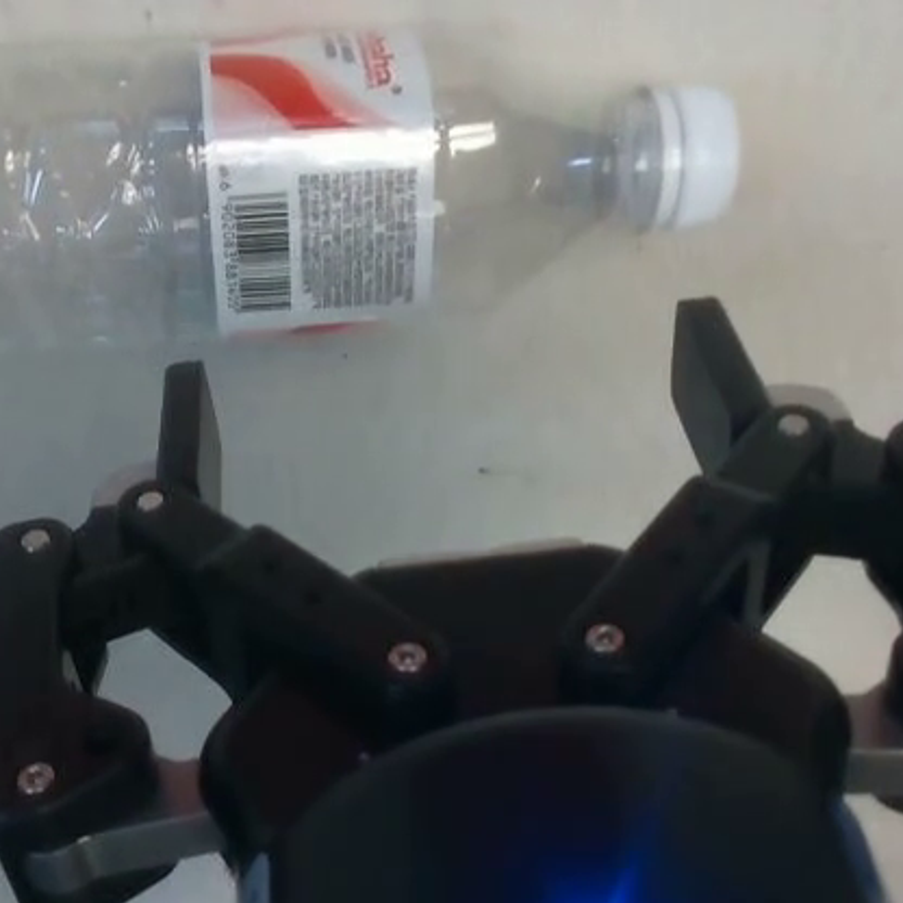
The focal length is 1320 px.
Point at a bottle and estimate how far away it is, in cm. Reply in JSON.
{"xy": [213, 202], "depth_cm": 28.1}
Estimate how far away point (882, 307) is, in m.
0.376
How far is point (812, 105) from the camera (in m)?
0.340
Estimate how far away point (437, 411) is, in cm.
38.8
